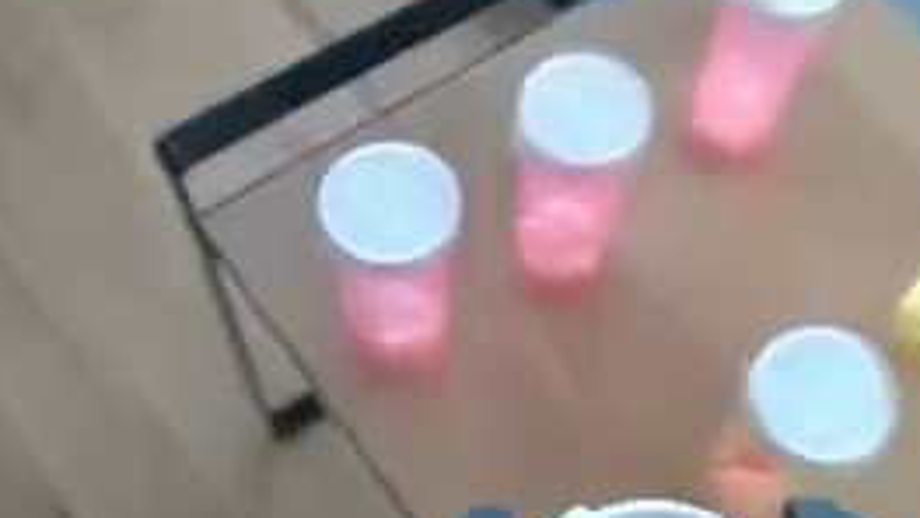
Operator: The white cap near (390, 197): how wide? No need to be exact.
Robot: Around 3 centimeters
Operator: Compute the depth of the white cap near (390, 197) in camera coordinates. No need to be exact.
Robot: Around 22 centimeters
